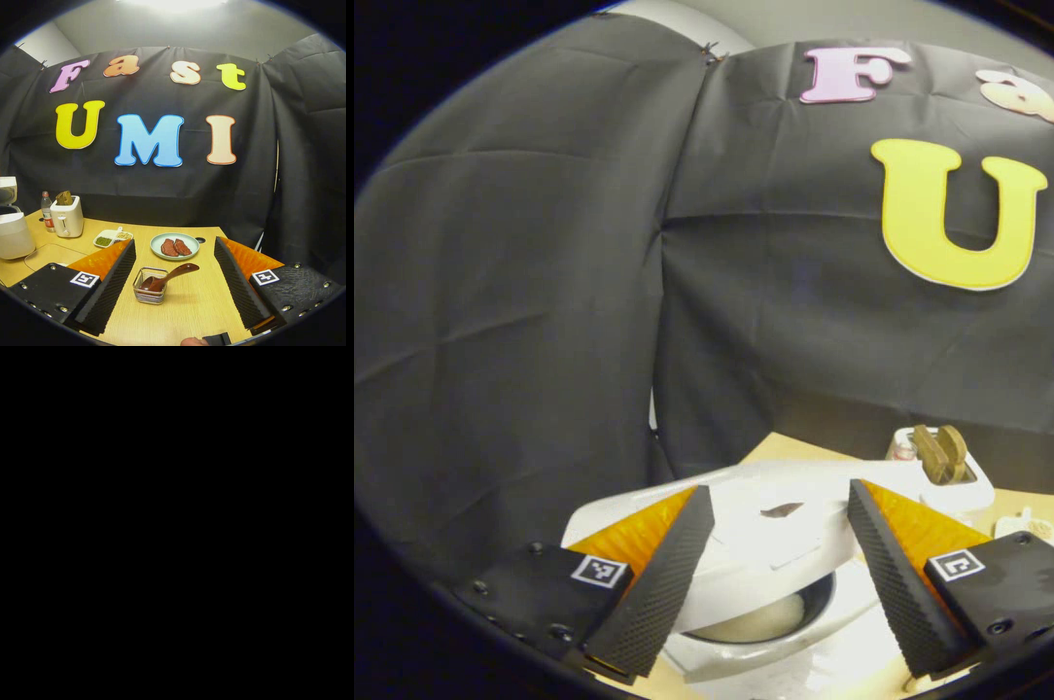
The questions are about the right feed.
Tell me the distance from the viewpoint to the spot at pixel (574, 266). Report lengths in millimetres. 622
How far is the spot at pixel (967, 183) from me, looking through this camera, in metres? 0.330
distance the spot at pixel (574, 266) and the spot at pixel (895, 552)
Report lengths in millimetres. 712
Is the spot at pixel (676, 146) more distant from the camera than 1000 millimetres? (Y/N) N.
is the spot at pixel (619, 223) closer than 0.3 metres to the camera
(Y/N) N.
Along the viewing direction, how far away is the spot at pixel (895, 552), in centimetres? 6.7
